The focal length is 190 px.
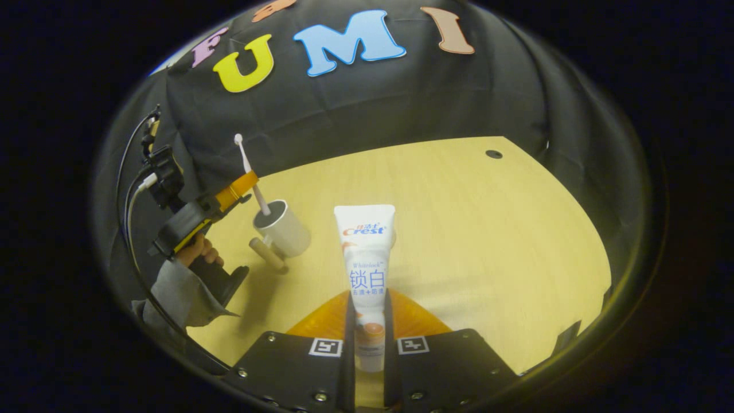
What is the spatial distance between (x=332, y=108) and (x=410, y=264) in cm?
61.5

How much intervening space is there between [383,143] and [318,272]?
0.559m

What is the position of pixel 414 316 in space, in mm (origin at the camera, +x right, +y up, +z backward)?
(30, -74, -95)

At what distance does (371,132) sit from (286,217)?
0.502 m

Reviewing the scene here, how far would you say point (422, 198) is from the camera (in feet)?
1.223

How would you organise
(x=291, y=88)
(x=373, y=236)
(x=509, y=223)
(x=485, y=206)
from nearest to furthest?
1. (x=373, y=236)
2. (x=509, y=223)
3. (x=485, y=206)
4. (x=291, y=88)

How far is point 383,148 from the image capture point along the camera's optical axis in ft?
2.014

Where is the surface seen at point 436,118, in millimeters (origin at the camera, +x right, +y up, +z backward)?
(248, 375, -543)

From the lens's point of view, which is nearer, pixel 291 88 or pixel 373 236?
pixel 373 236

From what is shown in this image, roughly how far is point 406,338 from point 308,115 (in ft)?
2.411

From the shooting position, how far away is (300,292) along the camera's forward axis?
259 millimetres

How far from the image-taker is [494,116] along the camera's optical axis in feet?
1.579

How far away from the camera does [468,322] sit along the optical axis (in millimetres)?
170

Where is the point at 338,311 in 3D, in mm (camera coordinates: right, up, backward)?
(-19, -76, -106)

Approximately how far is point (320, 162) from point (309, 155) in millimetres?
92

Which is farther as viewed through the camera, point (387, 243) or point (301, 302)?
point (301, 302)

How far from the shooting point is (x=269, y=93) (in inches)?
19.41

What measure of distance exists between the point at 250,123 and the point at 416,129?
2.205 ft

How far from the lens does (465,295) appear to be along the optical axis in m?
0.202

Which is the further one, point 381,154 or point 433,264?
point 381,154

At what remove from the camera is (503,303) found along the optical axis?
0.171 metres

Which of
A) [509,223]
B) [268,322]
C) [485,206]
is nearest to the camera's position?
[268,322]

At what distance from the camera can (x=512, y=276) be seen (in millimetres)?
195
